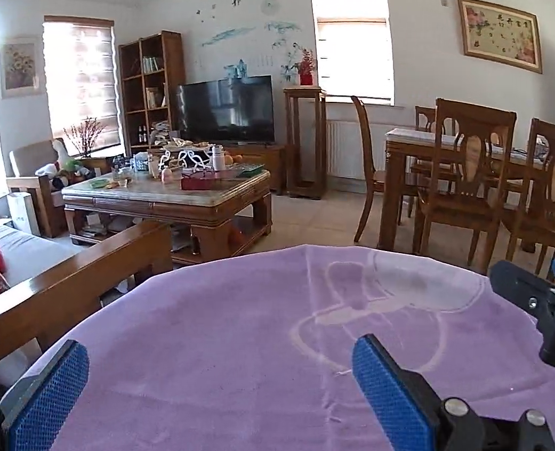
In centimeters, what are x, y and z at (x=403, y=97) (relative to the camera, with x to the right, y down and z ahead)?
(135.3, -132.7, 307.3)

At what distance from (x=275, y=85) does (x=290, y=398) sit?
3669 mm

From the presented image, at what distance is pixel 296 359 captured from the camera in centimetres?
25.7

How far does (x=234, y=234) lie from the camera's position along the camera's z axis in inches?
79.16

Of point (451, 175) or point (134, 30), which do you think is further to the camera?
point (134, 30)

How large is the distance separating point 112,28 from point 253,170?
3.26 metres

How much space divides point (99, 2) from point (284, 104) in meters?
2.83

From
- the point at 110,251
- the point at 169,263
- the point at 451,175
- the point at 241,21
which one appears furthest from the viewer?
the point at 241,21

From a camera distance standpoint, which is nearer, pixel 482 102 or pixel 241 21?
pixel 482 102

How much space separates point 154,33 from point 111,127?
144.7cm

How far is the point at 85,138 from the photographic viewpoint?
3223 millimetres

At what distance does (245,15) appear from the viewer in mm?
3297

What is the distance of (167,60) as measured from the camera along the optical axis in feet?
11.41

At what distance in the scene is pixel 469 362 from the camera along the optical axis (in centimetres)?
24.6

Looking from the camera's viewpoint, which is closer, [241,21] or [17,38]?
[17,38]

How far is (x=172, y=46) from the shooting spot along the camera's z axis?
3498 millimetres

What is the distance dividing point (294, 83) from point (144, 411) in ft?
11.95

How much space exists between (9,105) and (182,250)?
2530 millimetres

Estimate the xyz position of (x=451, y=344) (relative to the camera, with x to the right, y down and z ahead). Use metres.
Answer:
(0.174, 0.109, 0.273)

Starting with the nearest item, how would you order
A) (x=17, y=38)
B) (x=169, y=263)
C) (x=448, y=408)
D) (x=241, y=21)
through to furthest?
(x=448, y=408) → (x=169, y=263) → (x=17, y=38) → (x=241, y=21)

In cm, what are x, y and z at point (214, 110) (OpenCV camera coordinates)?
(-68.0, -133.0, 356.0)

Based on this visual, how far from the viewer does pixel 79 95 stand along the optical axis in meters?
3.18

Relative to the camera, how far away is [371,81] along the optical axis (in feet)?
10.42
